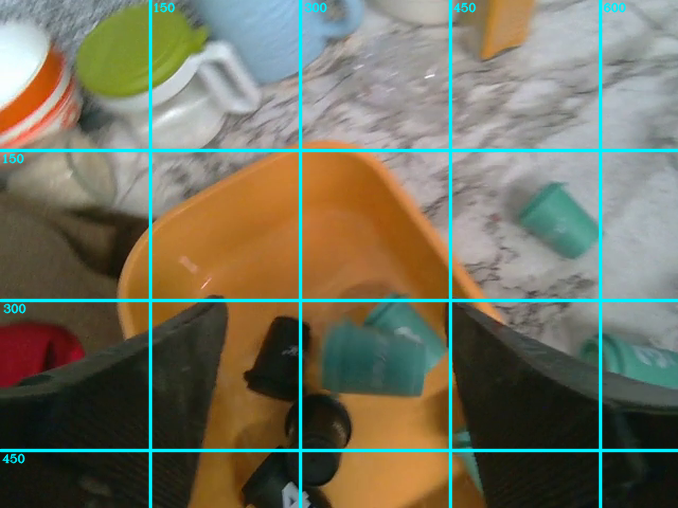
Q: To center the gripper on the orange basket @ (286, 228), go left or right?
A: Left.
